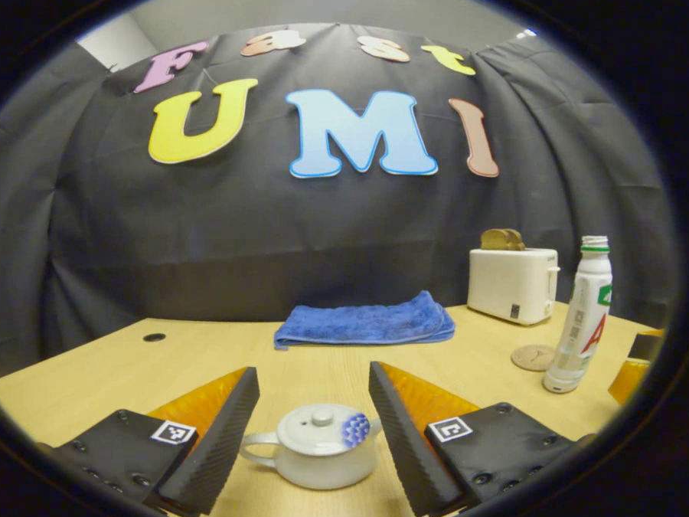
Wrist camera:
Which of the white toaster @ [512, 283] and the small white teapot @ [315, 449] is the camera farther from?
white toaster
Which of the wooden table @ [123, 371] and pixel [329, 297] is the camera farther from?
pixel [329, 297]
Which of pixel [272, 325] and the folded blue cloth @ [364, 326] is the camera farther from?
pixel [272, 325]
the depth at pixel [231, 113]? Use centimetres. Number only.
49.5
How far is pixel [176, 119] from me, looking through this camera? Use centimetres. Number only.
46.7
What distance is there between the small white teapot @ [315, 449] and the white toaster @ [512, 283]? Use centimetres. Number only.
50.0
